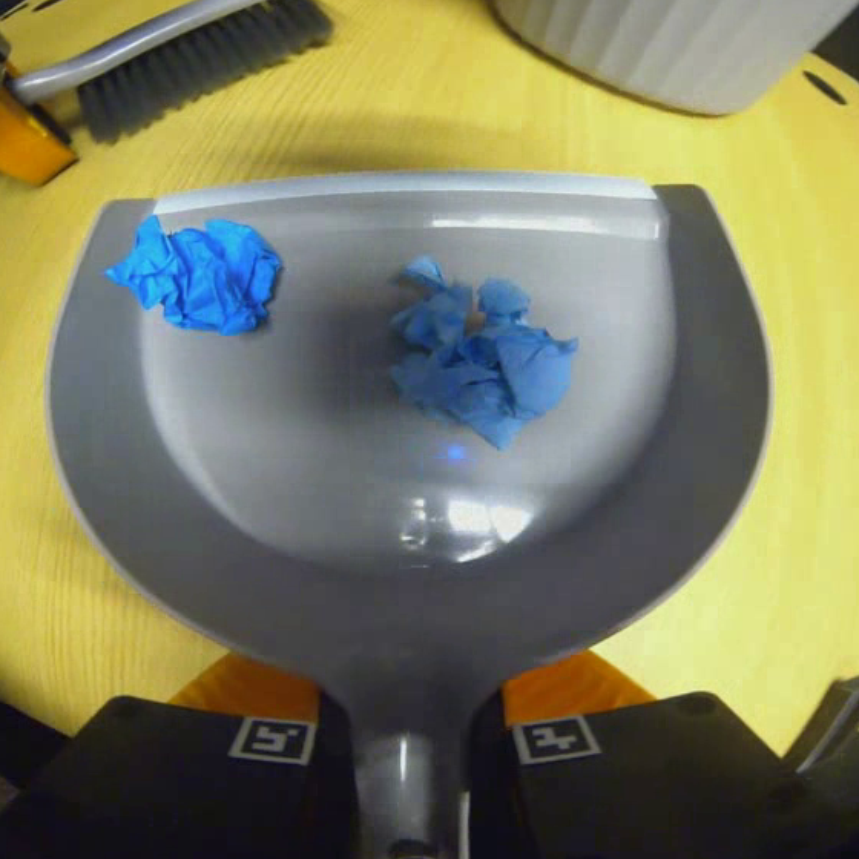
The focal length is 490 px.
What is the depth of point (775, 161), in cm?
19.1
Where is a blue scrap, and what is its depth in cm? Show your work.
Location: (483, 378)
Endpoints: (403, 311), (561, 396)
Size in the image = √((561 - 403)² + (396 - 311)²) = 179 px
Actual size ≈ 5.9 cm
Distance = focal length × actual size / size in the image = 490 × 5.9 / 179 = 16.2 cm
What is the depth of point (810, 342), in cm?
16.8
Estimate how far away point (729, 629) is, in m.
0.141
